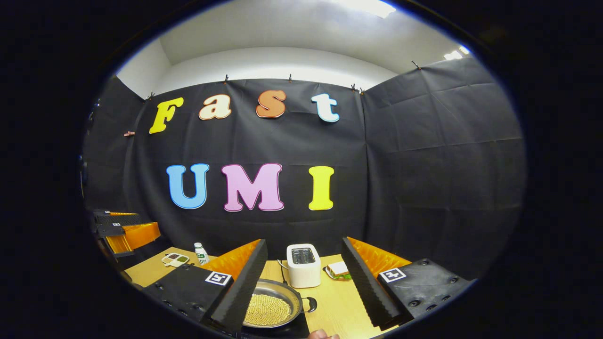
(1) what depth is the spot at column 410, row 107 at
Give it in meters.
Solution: 0.749 meters or so.
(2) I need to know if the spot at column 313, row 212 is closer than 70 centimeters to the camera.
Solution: No
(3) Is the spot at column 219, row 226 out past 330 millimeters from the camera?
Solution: Yes
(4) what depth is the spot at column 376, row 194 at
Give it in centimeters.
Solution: Somewhere near 96.6 centimeters.
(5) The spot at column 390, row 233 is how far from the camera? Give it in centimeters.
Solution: I'd estimate 80.8 centimeters.
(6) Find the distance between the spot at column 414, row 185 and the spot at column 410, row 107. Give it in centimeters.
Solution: That's roughly 60.1 centimeters.
